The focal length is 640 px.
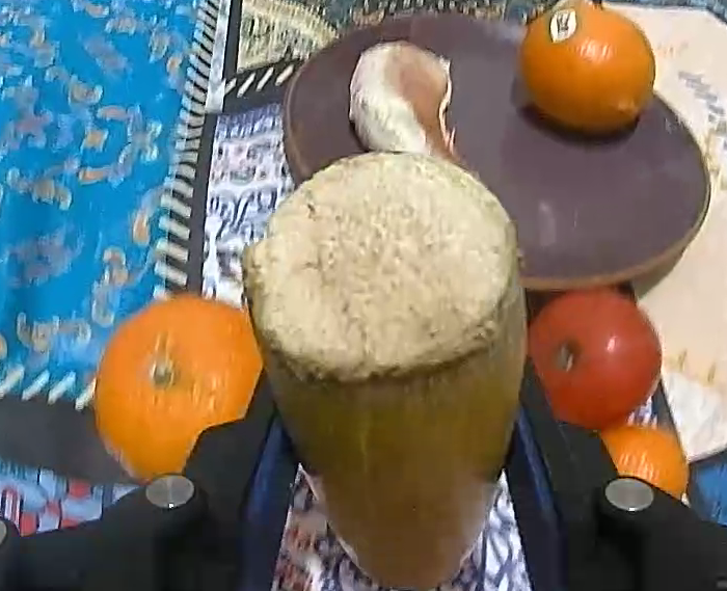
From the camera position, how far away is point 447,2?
1.152 feet

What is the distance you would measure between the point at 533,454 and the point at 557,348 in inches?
4.30

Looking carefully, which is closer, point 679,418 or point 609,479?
point 609,479

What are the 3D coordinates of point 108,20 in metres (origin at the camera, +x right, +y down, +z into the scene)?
(-0.147, -0.150, 0.317)

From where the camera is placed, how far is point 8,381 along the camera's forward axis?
0.201 m

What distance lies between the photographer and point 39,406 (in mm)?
202

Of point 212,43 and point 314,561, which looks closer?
point 314,561

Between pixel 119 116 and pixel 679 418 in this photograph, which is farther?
pixel 119 116

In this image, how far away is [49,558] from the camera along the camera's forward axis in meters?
0.072

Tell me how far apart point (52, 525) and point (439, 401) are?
16.2cm

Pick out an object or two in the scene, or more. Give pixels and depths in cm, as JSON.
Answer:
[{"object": "plated orange", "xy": [586, 68], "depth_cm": 25.9}]

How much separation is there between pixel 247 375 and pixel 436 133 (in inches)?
5.56

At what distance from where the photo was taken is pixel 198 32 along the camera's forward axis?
0.314 metres

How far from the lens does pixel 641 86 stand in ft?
0.871

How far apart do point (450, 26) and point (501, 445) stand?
27.6 cm

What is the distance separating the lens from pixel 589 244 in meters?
0.238

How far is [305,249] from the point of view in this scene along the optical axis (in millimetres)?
84

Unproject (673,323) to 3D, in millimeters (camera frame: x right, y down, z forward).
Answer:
(124, 14, 237)
